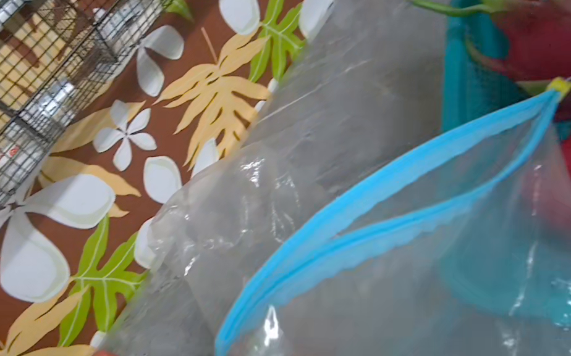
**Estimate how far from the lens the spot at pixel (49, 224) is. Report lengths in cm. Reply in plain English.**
The camera sees the spot at pixel (49, 224) at a depth of 53.1 cm.

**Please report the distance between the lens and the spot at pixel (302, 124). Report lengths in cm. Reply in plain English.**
In this image, the depth of the spot at pixel (302, 124) is roughly 66.3 cm.

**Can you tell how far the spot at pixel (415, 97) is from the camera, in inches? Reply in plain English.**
The spot at pixel (415, 97) appears at a camera distance of 23.0 in.

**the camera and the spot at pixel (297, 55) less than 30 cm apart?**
No.

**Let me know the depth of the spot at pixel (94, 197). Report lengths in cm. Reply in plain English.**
The estimated depth of the spot at pixel (94, 197) from the camera is 57.2 cm.

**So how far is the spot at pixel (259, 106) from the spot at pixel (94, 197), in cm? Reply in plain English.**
As the crow flies, the spot at pixel (259, 106) to the spot at pixel (94, 197) is 34.4 cm.

